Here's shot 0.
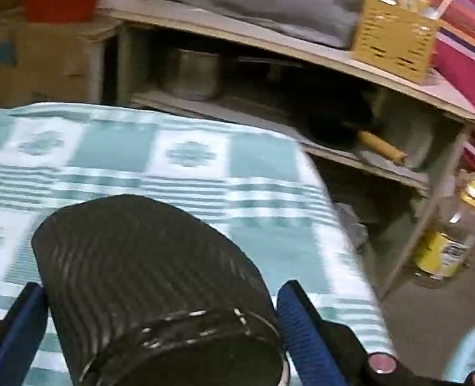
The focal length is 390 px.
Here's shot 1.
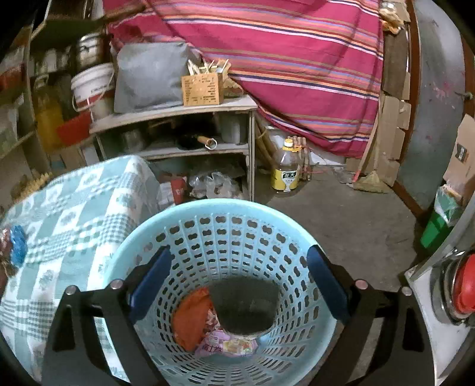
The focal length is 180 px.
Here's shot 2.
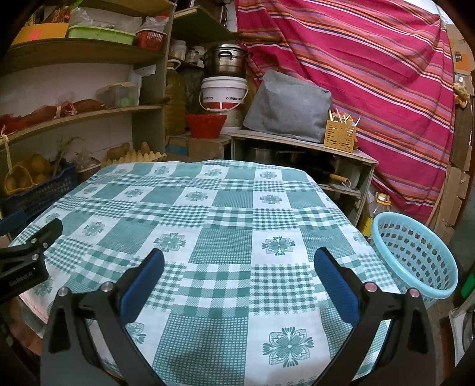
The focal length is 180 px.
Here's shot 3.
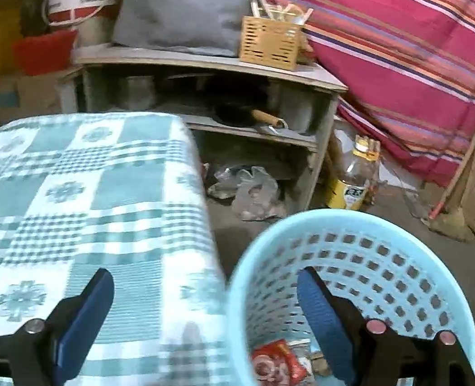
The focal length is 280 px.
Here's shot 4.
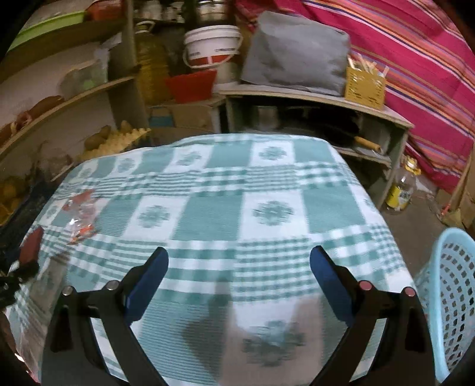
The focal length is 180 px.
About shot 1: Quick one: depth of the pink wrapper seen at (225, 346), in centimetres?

That's 24.1 cm.

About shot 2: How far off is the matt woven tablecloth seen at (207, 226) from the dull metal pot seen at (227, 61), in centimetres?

103.1 cm or so.

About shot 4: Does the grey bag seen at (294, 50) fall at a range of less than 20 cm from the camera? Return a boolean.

False

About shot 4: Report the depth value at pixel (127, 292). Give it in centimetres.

The depth is 6.1 cm.

